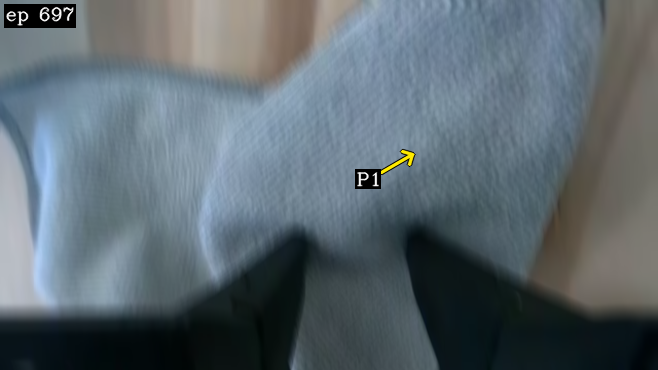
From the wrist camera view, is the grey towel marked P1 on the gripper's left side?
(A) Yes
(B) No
B
